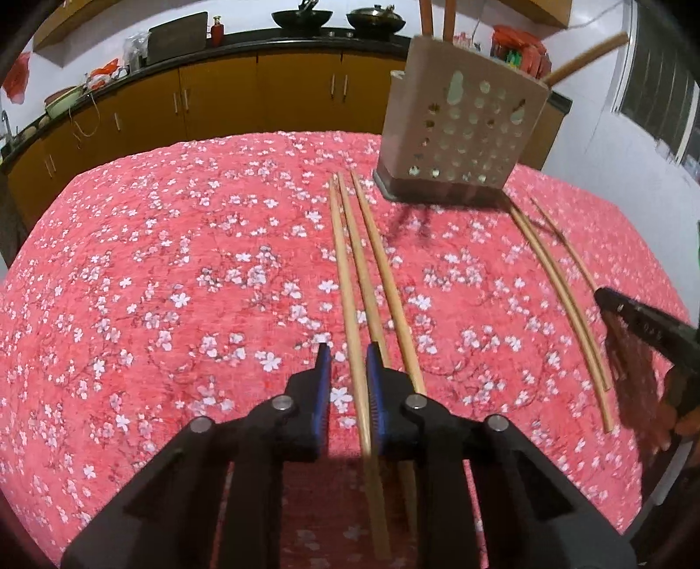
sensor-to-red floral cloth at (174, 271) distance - 5.9 inches.
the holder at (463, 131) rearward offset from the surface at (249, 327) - 1.5 inches.
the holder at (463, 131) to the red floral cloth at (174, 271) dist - 9.2 inches.
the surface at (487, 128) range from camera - 6.6 inches.
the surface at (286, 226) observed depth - 7.3 inches.
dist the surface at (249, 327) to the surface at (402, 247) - 4.5 inches.
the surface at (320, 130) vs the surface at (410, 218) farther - The surface at (320, 130).
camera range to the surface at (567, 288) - 7.1 inches.
